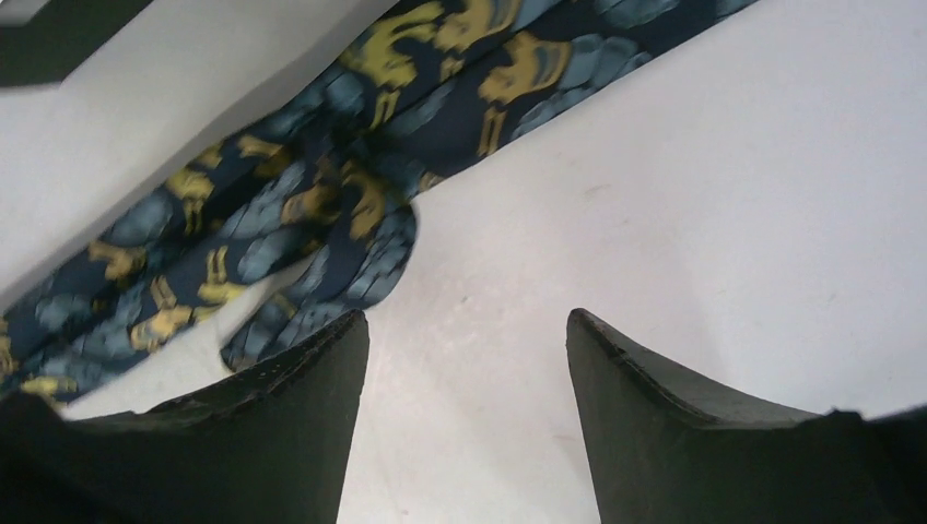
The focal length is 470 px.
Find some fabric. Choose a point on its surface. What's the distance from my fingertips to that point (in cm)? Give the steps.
Where the fingertips would meet: at (465, 319), depth ≈ 14.9 cm
Fabric: at (461, 70), depth ≈ 17.9 cm
Forward = object depth − fingertip depth = 17.9 − 14.9 = 3.0 cm
Right of the fingertips ≈ -0.1 cm
Down from the fingertips ≈ -9.1 cm
Distance = √(forward² + right² + down²) = √(3.0² + (-0.1)² + (-9.1)²) = 9.6 cm
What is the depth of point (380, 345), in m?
0.246
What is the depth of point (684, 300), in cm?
23.0
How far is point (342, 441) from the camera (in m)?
0.119
